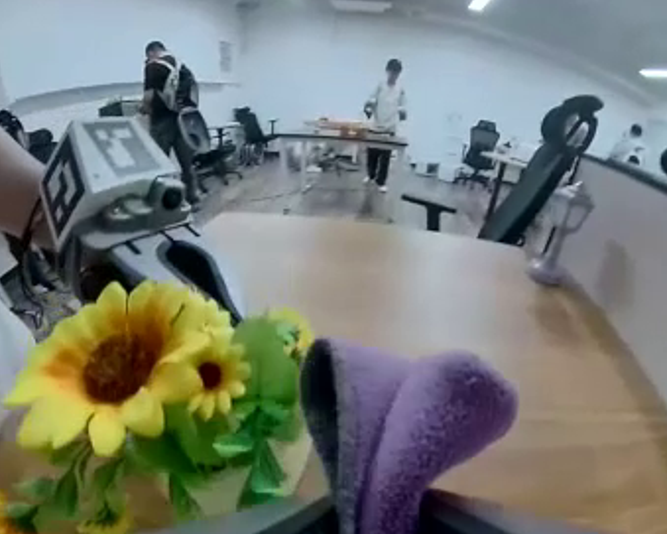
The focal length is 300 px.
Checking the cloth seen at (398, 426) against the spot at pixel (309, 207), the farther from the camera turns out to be the spot at pixel (309, 207).
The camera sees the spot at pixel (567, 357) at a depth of 30 cm.
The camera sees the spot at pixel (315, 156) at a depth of 460 cm.
